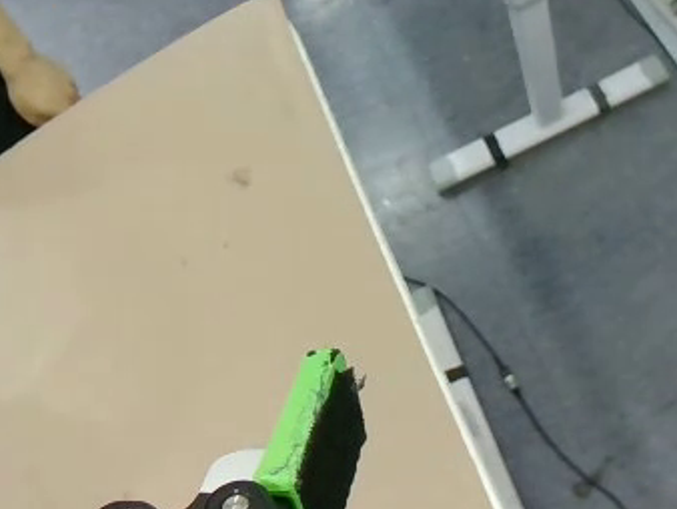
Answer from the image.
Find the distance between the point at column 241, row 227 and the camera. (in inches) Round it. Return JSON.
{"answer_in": 20}
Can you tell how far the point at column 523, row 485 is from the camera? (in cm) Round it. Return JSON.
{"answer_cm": 134}
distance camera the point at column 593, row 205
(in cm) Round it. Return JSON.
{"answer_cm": 149}
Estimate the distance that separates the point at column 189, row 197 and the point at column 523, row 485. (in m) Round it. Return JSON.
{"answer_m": 1.06}
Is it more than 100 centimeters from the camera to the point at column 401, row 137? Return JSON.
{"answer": true}
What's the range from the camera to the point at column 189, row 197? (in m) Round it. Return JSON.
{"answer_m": 0.52}
